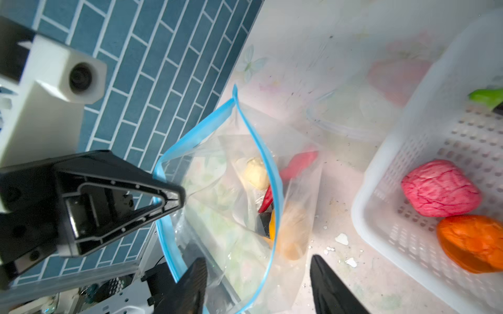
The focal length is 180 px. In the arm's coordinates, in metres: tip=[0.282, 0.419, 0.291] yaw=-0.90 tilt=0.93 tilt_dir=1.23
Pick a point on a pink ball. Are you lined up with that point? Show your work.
Pink ball: pixel (439, 187)
Going straight down, the gripper lands at: (345, 232)
Offset right in the picture ≈ 0.119 m
Offset up in the picture ≈ 0.055 m
Picture right, in the arm's axes = (cos(yaw), sin(yaw)) = (cos(-0.90), sin(-0.90)) = (0.622, -0.783)
Picture up, in the arm's axes = (-sin(yaw), cos(yaw)) = (0.783, 0.622)
Move = offset right × picture right + offset up × picture up = 0.119 × (0.622, -0.783) + 0.055 × (0.783, 0.622) = (0.117, -0.059) m
Goal = tip + move = (0.282, 0.419) + (0.117, -0.059) = (0.399, 0.360) m
Distance to move = √(0.117² + (-0.059)²) = 0.131 m
Lined up (within 0.02 m)? 0.131 ≥ 0.02, so no
